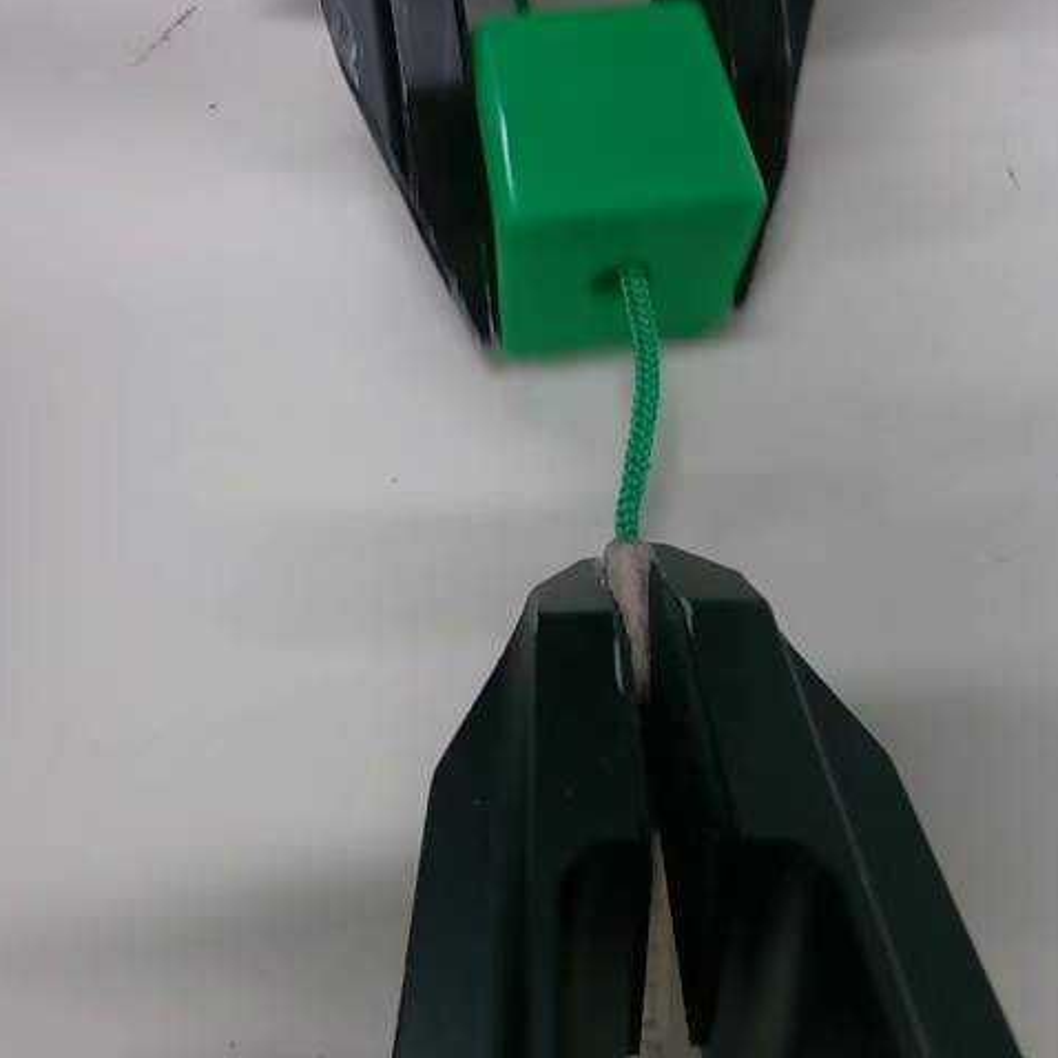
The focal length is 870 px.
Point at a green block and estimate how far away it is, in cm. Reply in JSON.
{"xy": [618, 156], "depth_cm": 9.4}
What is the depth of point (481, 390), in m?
0.113
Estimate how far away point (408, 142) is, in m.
0.102
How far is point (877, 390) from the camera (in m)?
0.112
